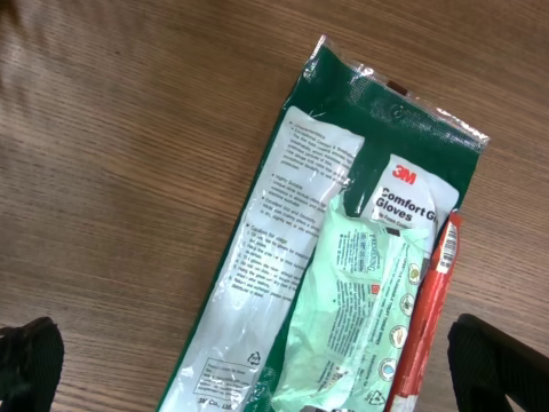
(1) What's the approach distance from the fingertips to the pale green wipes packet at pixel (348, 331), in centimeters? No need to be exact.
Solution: roughly 8 centimeters
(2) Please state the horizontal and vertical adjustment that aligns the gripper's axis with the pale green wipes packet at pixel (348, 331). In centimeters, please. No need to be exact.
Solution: right: 5 centimeters and down: 8 centimeters
